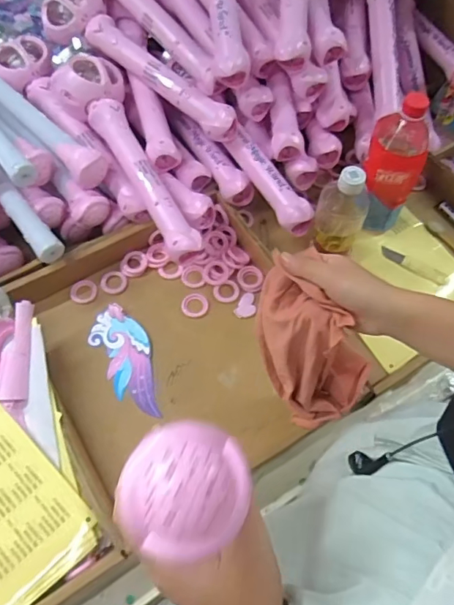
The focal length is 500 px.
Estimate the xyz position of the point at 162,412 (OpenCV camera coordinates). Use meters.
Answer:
(-0.084, 0.145, 0.655)

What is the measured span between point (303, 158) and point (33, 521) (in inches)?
22.88

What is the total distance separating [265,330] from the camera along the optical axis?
526mm

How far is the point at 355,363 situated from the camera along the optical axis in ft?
1.952

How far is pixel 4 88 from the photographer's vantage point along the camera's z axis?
709 millimetres

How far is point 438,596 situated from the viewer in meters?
0.213

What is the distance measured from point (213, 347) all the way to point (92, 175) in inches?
11.22

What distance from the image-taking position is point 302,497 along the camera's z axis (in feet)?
1.246

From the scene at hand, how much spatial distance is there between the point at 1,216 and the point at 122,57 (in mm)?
284

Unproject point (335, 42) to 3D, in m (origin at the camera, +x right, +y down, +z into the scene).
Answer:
(0.150, -0.358, 0.683)

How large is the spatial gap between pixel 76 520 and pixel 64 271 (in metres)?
0.326

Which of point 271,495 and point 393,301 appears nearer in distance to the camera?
point 393,301

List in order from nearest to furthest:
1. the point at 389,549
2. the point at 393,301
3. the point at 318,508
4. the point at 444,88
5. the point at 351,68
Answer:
the point at 389,549 < the point at 318,508 < the point at 393,301 < the point at 351,68 < the point at 444,88

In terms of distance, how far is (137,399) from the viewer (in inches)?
25.83

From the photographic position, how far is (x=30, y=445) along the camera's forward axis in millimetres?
585

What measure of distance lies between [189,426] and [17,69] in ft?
2.316

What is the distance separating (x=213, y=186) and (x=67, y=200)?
21.1cm

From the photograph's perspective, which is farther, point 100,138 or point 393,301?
point 100,138

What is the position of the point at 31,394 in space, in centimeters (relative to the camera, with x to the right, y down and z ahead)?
(-23.7, 11.3, 61.1)

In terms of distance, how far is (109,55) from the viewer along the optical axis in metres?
0.725

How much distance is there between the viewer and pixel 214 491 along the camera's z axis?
7.98 inches

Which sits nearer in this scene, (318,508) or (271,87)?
(318,508)

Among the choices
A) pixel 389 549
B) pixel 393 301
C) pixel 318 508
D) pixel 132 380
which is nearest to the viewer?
pixel 389 549
